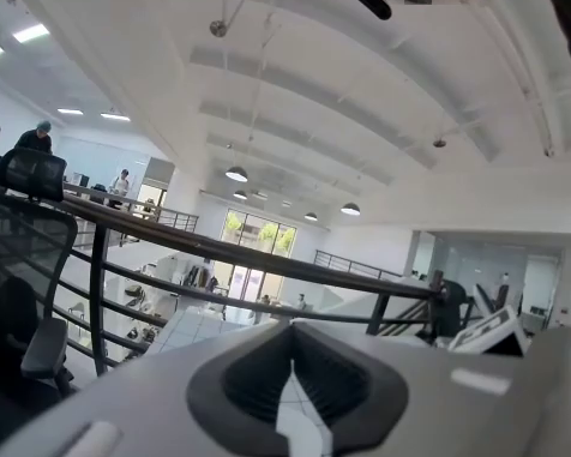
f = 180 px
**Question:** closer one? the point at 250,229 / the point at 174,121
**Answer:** the point at 174,121

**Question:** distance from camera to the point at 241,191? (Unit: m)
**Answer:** 6.31 metres

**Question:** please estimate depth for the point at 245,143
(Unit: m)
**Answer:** 5.08 metres

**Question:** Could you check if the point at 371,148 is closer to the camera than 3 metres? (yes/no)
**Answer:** no

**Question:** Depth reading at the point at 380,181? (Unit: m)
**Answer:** 4.82 metres

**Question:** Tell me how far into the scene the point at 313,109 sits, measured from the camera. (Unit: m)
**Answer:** 3.26 metres

